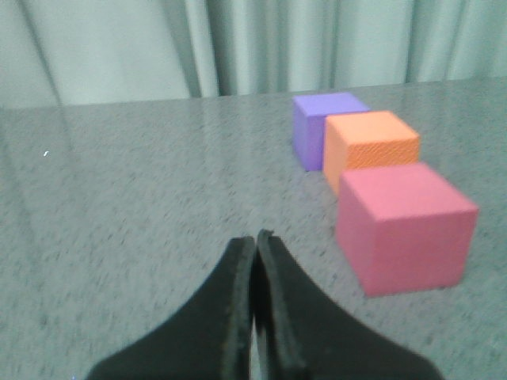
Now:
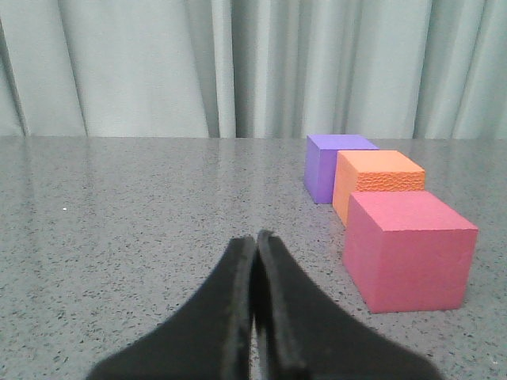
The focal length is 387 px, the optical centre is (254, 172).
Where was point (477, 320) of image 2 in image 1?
[476, 297]
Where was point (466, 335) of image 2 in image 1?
[465, 316]
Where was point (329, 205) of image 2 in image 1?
[320, 172]
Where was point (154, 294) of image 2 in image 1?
[141, 292]
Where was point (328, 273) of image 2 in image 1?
[321, 254]
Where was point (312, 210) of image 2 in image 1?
[302, 179]
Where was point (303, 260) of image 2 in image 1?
[294, 240]
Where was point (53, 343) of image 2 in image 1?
[38, 359]
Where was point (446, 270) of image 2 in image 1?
[444, 251]
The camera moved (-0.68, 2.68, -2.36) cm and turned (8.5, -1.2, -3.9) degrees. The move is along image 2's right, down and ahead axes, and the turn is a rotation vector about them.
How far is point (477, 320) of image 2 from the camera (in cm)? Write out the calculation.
Same point in image 1: (476, 297)
Lens distortion: small
Without the rotation = (476, 297) rotated by (-8.5, 1.2, 3.9) degrees = (490, 383)
Shift in y = 383 - 320 = 63 px
Pixels from centre = 383 - 172 = 211 px
Depth = (focal length * move down - pixels from centre * move ahead) / shift = (387 * 2.68 - 211 * (-2.36)) / 63 = (1037.16 - (-497.96)) / 63 = 1535.12 / 63 = 24.4 cm
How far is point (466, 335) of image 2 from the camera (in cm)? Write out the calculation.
Same point in image 1: (465, 316)
Lens distortion: small
Without the rotation = (465, 316) rotated by (-8.5, 1.2, 3.9) degrees = (479, 404)
Shift in y = 404 - 335 = 69 px
Pixels from centre = 404 - 172 = 232 px
Depth = (focal length * move down - pixels from centre * move ahead) / shift = (387 * 2.68 - 232 * (-2.36)) / 69 = (1037.16 - (-547.52)) / 69 = 1584.68 / 69 = 23.0 cm
